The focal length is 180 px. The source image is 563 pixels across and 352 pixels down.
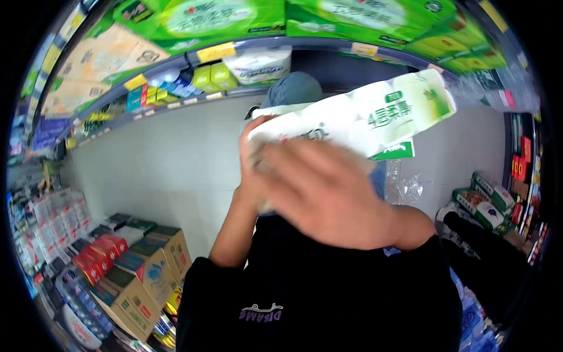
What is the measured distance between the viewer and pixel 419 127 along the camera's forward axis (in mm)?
193

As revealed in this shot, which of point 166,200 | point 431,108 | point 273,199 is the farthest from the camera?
point 166,200

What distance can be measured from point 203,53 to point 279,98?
245mm

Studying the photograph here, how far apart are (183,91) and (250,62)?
34.5 cm

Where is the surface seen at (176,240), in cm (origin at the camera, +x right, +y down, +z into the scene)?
(-62.2, 35.3, 90.3)

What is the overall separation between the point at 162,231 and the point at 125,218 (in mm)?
382

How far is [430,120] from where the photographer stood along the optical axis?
191mm

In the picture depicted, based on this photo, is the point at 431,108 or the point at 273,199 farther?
the point at 431,108

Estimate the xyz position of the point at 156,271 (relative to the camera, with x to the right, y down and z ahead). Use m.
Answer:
(-0.646, 0.467, 0.686)

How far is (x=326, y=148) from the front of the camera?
0.534ft

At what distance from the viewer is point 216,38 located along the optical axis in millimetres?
303

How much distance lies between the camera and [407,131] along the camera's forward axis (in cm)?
19.6

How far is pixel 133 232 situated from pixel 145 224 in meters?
0.121

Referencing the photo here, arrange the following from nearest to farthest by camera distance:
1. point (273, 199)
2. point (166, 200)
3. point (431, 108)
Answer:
point (273, 199)
point (431, 108)
point (166, 200)

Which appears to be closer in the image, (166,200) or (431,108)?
(431,108)

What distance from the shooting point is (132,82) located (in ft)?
1.187

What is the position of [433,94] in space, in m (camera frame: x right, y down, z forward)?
(0.249, -0.142, 0.186)

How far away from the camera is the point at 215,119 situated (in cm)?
86.7

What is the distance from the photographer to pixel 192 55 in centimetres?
34.5

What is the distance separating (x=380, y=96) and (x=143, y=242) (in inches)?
46.61

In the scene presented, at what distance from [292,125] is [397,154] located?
27.2 centimetres

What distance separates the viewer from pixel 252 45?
0.406 meters

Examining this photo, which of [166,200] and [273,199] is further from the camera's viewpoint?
[166,200]
